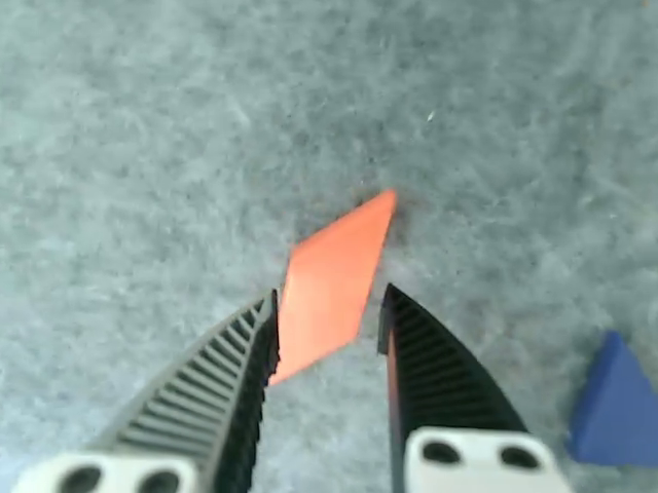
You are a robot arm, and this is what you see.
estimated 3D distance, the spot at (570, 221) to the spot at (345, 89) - 7 cm.
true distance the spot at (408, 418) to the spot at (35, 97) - 12 cm.
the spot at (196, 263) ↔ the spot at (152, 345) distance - 3 cm.
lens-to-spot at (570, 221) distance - 13 cm.
